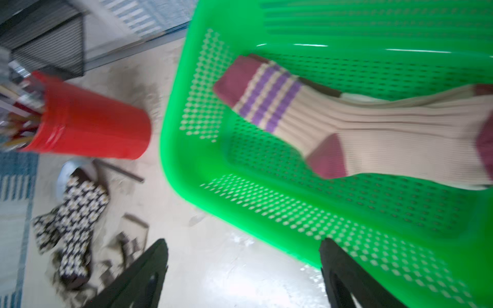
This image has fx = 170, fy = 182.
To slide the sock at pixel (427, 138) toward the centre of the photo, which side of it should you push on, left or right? Right.
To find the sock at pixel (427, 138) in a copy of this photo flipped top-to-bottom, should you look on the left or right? Right.
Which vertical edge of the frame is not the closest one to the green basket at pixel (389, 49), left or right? Left.
